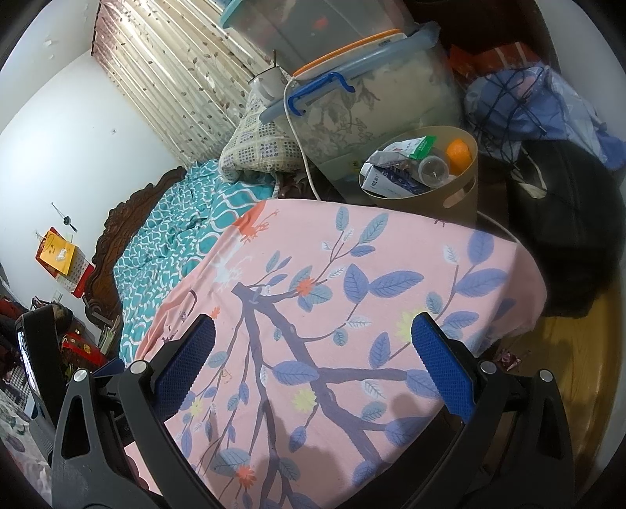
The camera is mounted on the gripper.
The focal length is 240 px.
(1) How much distance separates the camera from the spot at 468,182? Round it.
Solution: 29 cm.
(2) The spot at 211,238 and the spot at 358,301: which of them is farther from the lens?
Solution: The spot at 211,238.
(3) depth of the spot at 116,179
Round it.
Solution: 171 cm.
